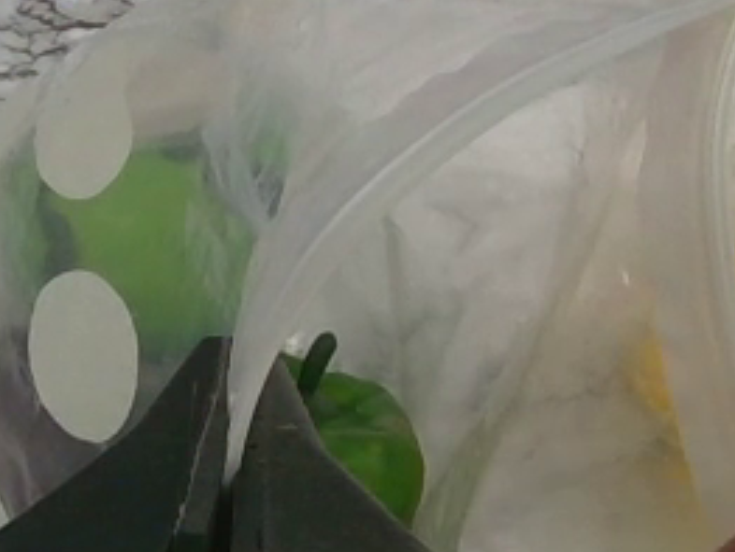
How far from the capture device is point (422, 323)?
0.354m

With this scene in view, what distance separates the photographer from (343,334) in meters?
0.347

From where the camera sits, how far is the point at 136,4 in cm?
34.1

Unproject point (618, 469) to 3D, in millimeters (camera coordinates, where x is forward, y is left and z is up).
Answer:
(364, -81, -62)

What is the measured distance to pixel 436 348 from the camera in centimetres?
35.4

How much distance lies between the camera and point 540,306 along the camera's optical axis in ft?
1.190

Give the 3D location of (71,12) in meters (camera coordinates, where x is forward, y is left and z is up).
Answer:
(0.336, 0.093, 0.083)

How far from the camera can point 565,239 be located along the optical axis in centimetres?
36.6

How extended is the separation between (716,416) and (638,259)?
62 millimetres

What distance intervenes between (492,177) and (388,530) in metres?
0.283

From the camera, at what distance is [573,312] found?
1.197ft

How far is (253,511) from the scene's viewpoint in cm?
8.9

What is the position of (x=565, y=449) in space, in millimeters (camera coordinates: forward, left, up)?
(361, -63, -56)

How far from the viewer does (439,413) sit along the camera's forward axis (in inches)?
13.88
